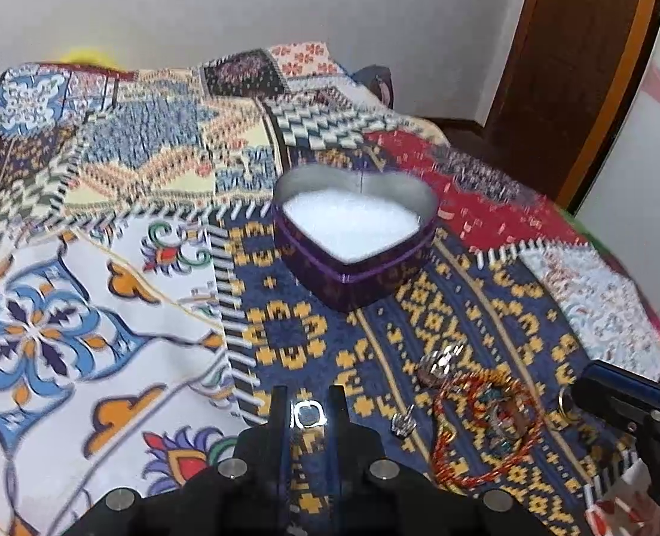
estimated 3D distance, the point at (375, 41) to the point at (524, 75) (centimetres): 86
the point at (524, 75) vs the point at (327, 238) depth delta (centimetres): 140
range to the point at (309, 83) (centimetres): 63
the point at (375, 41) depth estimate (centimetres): 143
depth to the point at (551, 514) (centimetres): 11
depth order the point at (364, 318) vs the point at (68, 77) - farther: point at (68, 77)
